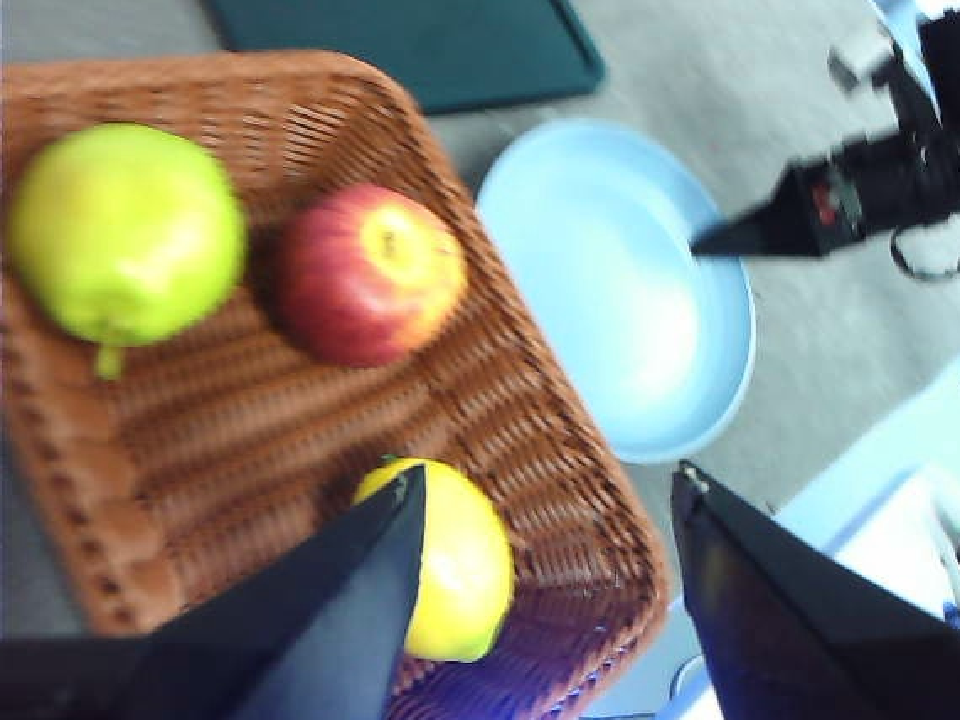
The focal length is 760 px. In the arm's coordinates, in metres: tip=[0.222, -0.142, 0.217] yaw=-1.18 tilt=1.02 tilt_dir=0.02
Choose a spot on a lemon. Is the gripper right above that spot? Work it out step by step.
Lemon: at (458, 561)
Spot straight below the gripper: (273, 664)
Error right in the image ~ 0.048 m
Error up in the image ~ 0.031 m
Image right, in the arm's axes = (cos(yaw), sin(yaw)) = (cos(-1.18), sin(-1.18)) = (0.381, -0.925)
Image up, in the arm's axes = (-sin(yaw), cos(yaw)) = (0.925, 0.381)
Move = error right * image right + error up * image up = 0.048 * (0.381, -0.925) + 0.031 * (0.925, 0.381) = (0.047, -0.033) m
New position = tip + move = (0.222, -0.142) + (0.047, -0.033) = (0.269, -0.175) m
Distance to move = sqrt(0.047**2 + (-0.033)**2) = 0.057 m
Lined up (within 0.02 m)? 0.057 >= 0.02, so no
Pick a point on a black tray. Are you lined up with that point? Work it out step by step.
Black tray: at (389, 15)
Spot straight below the gripper: (273, 664)
Error right in the image ~ 0.000 m
Error up in the image ~ 0.363 m
Image right, in the arm's axes = (cos(yaw), sin(yaw)) = (cos(-1.18), sin(-1.18)) = (0.381, -0.925)
Image up, in the arm's axes = (-sin(yaw), cos(yaw)) = (0.925, 0.381)
Move = error right * image right + error up * image up = 0.000 * (0.381, -0.925) + 0.363 * (0.925, 0.381) = (0.336, 0.138) m
New position = tip + move = (0.222, -0.142) + (0.336, 0.138) = (0.558, -0.004) m
Distance to move = sqrt(0.336**2 + 0.138**2) = 0.363 m
Lined up (within 0.02 m)? 0.363 >= 0.02, so no
